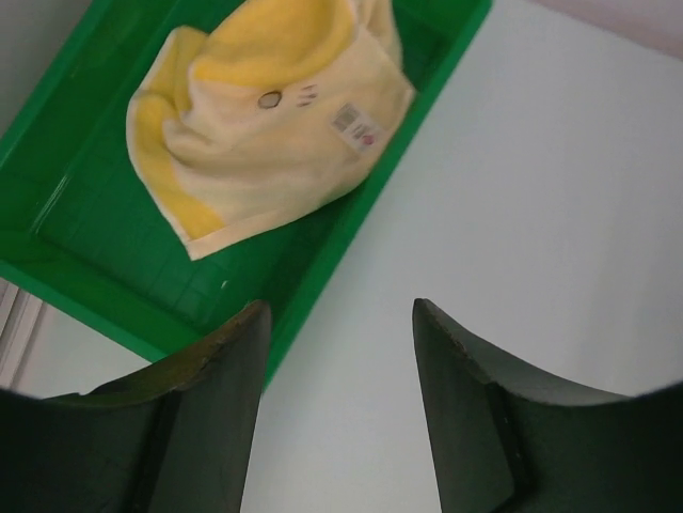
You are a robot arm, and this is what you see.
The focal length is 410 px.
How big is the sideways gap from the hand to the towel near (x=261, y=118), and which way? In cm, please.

Roughly 5.9cm to the left.

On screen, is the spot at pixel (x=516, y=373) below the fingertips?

Yes.

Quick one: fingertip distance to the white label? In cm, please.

About 22.3cm from the white label.

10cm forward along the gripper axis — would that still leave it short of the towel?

yes

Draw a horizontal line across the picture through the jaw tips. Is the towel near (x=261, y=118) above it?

Yes.

